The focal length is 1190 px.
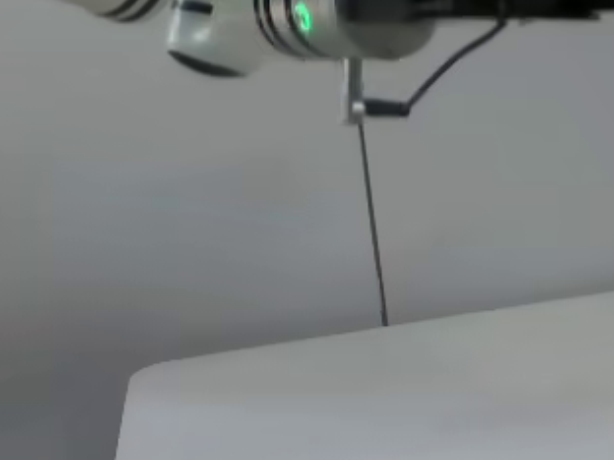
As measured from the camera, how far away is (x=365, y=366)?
2.673 feet

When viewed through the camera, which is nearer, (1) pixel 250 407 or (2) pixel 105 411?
(1) pixel 250 407

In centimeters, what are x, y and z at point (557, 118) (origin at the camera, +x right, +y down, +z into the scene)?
(19.2, -8.5, 90.8)

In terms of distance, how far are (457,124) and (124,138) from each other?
0.251m

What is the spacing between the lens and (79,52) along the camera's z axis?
2.851ft

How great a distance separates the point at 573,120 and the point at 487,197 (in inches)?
3.50

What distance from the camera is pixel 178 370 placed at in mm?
859

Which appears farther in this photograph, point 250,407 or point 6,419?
point 6,419

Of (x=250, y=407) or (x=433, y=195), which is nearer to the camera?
(x=250, y=407)

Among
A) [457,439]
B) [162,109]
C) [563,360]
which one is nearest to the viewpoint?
[457,439]

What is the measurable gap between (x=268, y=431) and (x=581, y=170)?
349 mm

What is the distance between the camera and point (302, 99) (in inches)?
34.96

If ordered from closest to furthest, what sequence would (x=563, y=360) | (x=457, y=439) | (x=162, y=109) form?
(x=457, y=439) → (x=563, y=360) → (x=162, y=109)

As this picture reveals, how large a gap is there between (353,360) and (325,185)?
0.145 metres

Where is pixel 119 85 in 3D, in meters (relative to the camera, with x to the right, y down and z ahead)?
(-0.139, -0.107, 0.876)

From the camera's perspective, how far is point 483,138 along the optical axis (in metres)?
0.904

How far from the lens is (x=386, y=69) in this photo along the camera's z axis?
886 mm

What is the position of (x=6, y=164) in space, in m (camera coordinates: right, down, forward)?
(-0.221, -0.049, 0.879)

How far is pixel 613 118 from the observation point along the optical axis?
913 millimetres

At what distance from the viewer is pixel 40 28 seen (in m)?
0.864

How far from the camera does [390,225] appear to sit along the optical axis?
908 millimetres

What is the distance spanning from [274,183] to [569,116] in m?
0.232

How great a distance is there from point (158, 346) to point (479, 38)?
33.8cm
